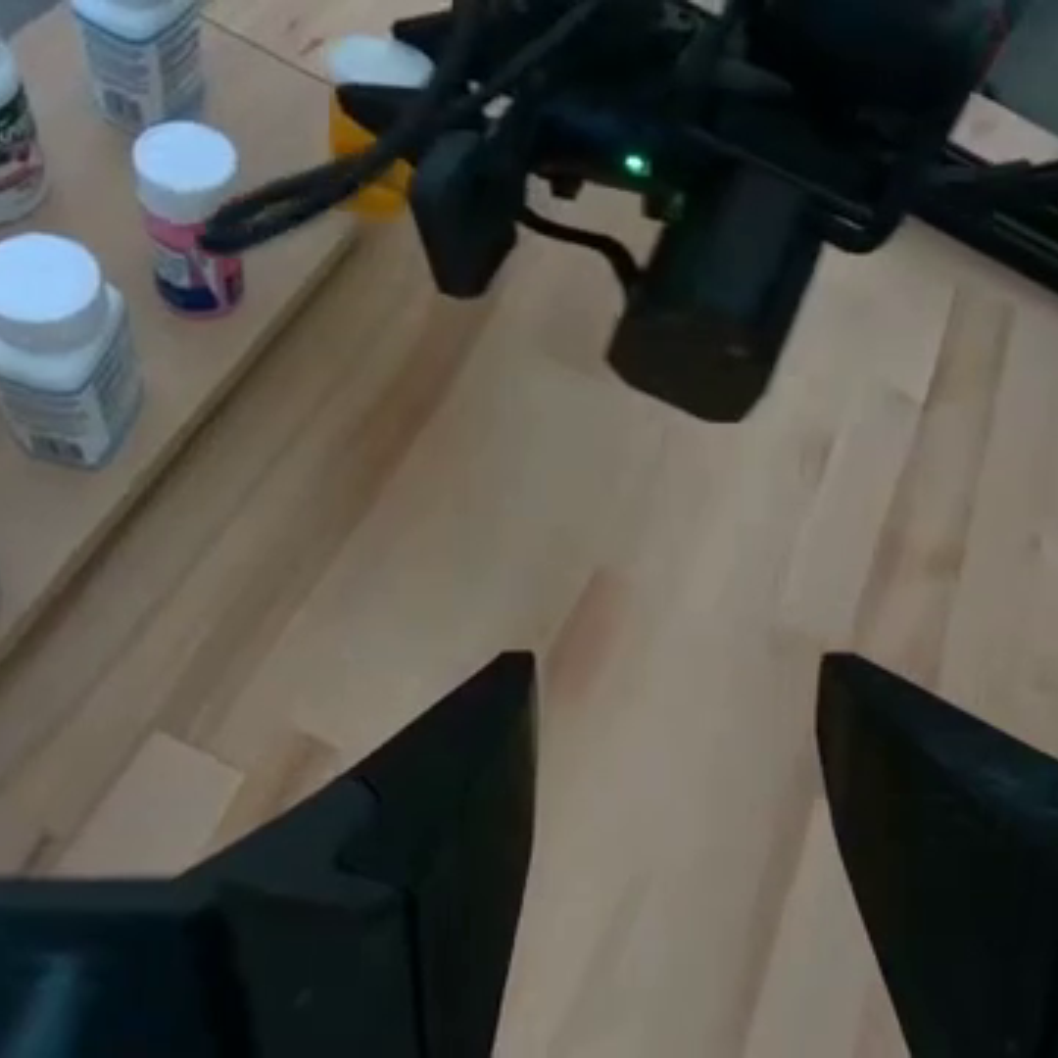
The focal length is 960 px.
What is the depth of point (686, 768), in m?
0.441
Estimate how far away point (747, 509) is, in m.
0.520
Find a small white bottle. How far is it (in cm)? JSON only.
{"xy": [54, 339], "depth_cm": 32.3}
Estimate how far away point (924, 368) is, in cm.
61.4
